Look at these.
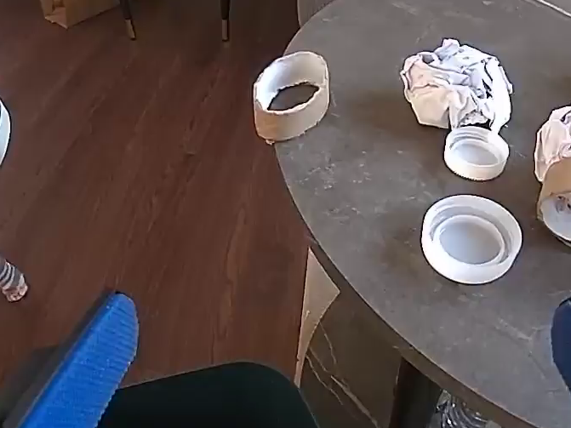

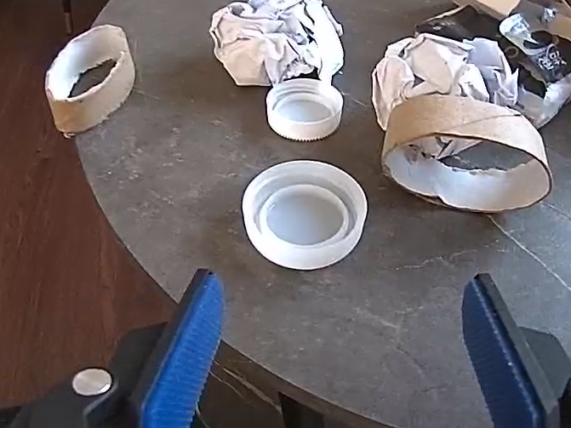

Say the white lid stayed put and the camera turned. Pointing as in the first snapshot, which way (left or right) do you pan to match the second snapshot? right
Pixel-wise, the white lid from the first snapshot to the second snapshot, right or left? left
